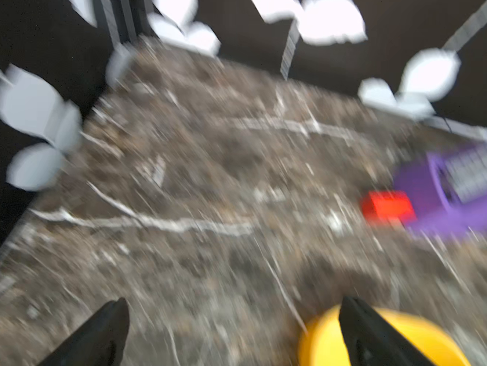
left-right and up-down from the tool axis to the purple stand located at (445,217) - Right: 27.7 cm; down: 10.7 cm
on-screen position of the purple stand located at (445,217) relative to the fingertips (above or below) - Above
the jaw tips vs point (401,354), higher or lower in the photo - Higher
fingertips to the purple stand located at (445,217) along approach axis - 19.5 cm
